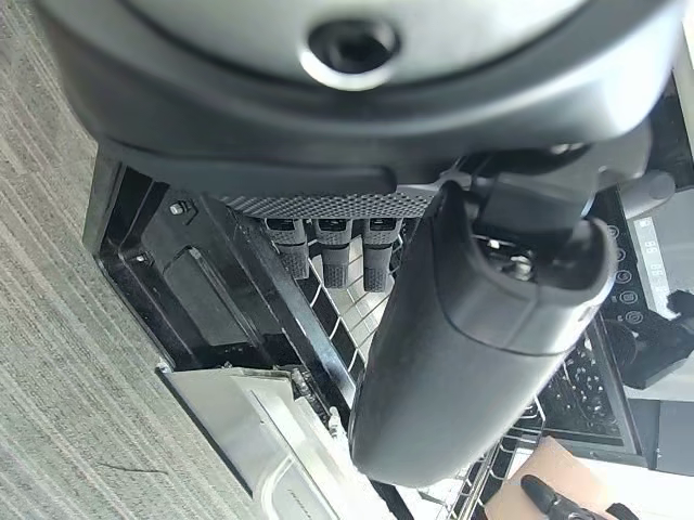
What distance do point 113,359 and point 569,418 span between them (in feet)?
2.453

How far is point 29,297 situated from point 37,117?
0.295 metres

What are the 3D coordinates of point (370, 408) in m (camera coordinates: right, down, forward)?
(0.003, 0.041, 0.099)

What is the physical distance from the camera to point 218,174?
0.203ft

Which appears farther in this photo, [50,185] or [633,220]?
[50,185]

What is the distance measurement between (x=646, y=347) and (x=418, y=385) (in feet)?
1.462

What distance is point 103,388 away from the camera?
54.2cm

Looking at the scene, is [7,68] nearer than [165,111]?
No

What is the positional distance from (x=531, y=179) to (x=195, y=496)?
0.767 metres

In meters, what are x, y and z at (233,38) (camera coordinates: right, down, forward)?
(-0.017, -0.032, 0.044)

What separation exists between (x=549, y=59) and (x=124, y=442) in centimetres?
72.6

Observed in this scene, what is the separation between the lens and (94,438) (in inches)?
20.65

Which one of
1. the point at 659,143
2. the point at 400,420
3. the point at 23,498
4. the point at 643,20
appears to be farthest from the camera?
the point at 23,498

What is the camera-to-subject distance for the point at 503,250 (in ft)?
0.212

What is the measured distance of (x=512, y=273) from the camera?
0.062 metres

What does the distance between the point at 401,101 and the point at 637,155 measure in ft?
0.152

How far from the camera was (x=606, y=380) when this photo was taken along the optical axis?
1.453 ft

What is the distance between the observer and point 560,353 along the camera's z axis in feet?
0.229

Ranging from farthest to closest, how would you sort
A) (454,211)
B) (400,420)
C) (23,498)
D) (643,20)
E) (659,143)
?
(23,498) → (659,143) → (400,420) → (454,211) → (643,20)

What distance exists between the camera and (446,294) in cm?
6.7

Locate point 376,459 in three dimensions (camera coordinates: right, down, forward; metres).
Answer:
(0.005, 0.059, 0.104)

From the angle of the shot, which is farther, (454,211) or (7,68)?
(7,68)

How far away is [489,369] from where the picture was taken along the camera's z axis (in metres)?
0.072
